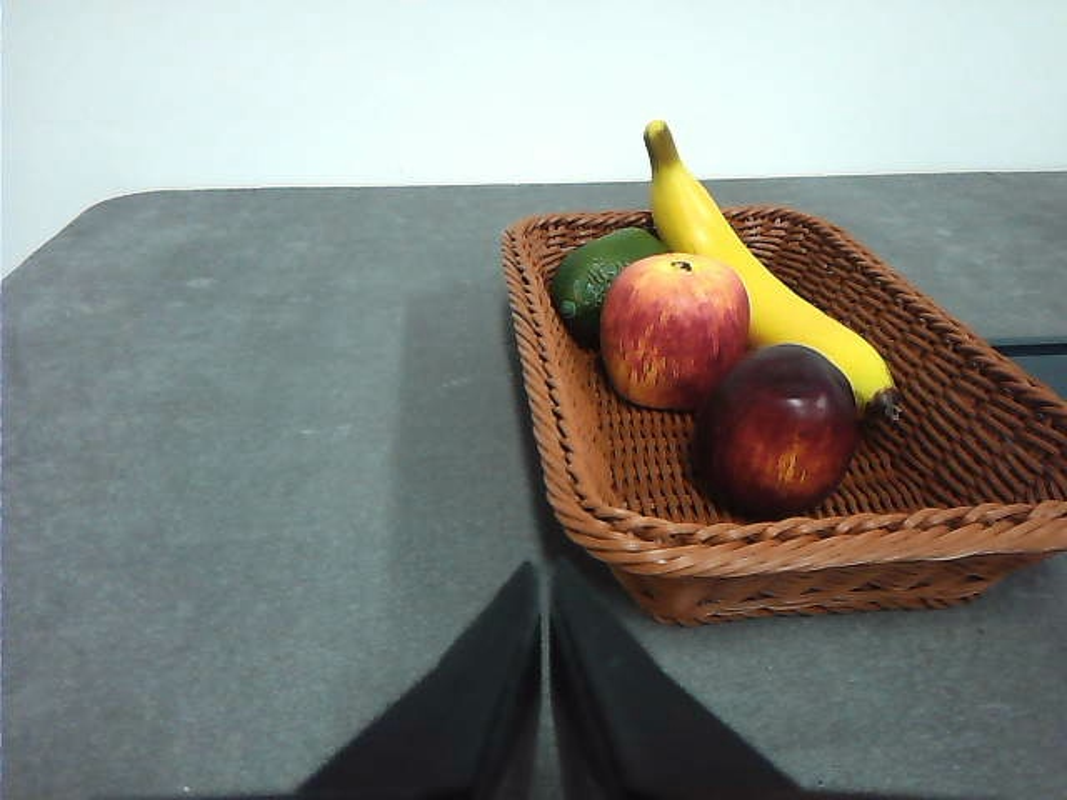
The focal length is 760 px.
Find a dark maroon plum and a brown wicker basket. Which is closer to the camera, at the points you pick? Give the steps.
Dark maroon plum: pixel (776, 427), depth ~ 27.3 cm
Brown wicker basket: pixel (584, 484), depth ~ 23.3 cm
Comparison: 23.3 < 27.3
Answer: brown wicker basket
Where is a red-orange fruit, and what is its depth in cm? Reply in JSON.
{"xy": [674, 327], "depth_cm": 33.1}
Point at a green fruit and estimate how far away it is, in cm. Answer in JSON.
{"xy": [596, 275], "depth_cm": 39.6}
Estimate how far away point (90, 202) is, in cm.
68.3
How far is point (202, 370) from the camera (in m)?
0.41
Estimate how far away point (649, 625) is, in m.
0.27
